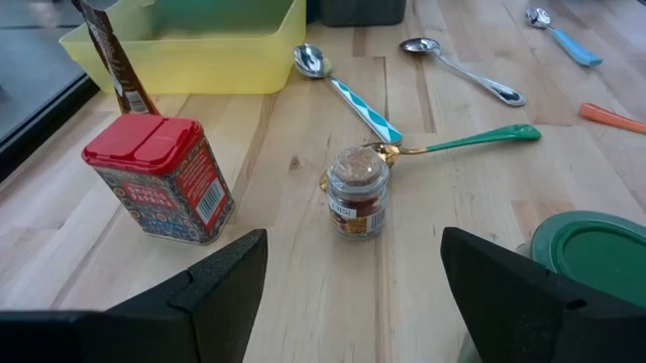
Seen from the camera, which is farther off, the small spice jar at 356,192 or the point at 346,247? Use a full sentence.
Comparing how far the small spice jar at 356,192 and the point at 346,247 are from the camera, the farther is the point at 346,247.
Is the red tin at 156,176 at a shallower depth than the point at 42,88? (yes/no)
Yes.
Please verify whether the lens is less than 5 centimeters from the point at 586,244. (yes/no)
No.
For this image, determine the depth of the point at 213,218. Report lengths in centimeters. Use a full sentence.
From the lens, the point at 213,218 is about 23.6 centimeters away.
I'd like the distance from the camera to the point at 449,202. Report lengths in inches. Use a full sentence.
From where the picture was taken, the point at 449,202 is about 9.8 inches away.
